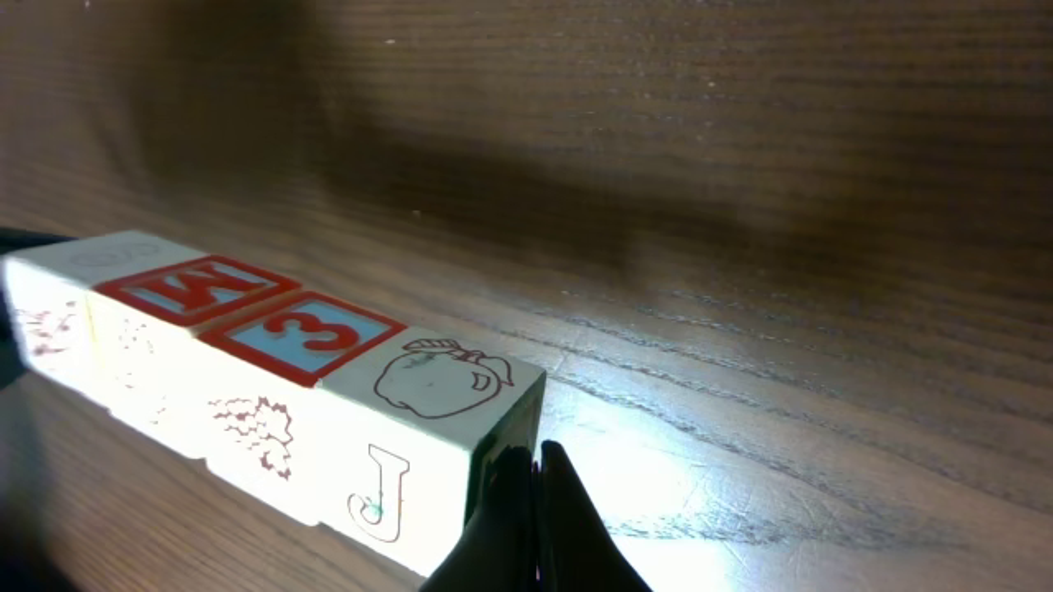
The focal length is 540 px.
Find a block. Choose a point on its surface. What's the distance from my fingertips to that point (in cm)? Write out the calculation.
Where the fingertips would meet: pixel (520, 489), depth ≈ 9.5 cm
Block: pixel (53, 272), depth ≈ 11.9 cm
Forward = object depth − fingertip depth = 11.9 − 9.5 = 2.4 cm
Right of the fingertips ≈ -10.5 cm
Down from the fingertips ≈ -4.0 cm
Straight-line distance = √(forward² + right² + down²) = √(2.4² + (-10.5)² + (-4.0)²) = 11.5 cm
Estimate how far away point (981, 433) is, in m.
0.121
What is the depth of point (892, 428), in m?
0.128
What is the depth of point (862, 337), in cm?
12.9
